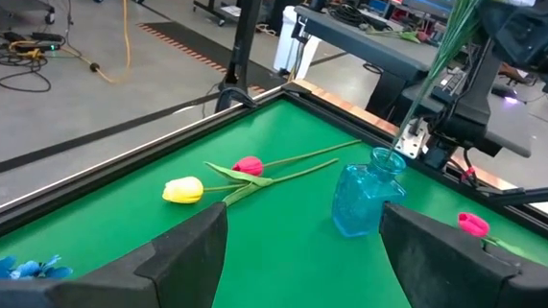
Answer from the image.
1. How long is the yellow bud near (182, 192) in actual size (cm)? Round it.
5cm.
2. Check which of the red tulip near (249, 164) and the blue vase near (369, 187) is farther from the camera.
The red tulip.
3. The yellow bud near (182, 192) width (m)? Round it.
0.03m.
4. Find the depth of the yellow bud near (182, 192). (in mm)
384mm.
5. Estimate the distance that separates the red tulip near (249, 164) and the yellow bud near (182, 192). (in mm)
116mm.
